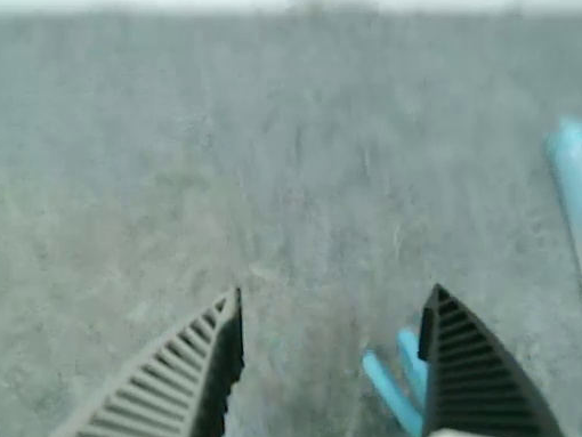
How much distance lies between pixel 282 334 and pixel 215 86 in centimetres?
18.1

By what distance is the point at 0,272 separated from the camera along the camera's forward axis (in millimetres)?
242

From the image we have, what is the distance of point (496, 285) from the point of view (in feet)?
0.785

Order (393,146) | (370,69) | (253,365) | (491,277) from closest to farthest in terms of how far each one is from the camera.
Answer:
(253,365) < (491,277) < (393,146) < (370,69)

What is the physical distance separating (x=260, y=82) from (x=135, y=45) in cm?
9.4

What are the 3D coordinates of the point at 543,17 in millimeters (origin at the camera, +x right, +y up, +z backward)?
(194, 154, -395)

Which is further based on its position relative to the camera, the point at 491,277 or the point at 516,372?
the point at 491,277

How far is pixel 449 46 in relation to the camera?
0.370 metres

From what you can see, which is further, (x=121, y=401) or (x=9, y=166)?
(x=9, y=166)

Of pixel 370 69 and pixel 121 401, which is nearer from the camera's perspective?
pixel 121 401

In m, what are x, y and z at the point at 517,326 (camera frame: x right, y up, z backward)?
(0.100, -0.048, -0.225)

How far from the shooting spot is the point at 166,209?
0.880 ft

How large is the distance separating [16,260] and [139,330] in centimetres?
7.3

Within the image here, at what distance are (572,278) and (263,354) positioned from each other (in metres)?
0.149

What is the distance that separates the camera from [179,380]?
94 millimetres

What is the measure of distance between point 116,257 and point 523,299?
19.1cm

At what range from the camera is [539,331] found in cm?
22.3

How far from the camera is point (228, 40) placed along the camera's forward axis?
0.366 metres

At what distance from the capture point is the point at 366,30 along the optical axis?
0.379 m

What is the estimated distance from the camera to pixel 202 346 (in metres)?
0.105

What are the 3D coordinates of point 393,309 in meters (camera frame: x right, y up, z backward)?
(0.046, -0.041, -0.230)

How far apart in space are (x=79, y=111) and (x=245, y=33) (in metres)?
0.130

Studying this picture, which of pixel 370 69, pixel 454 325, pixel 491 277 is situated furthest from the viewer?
pixel 370 69
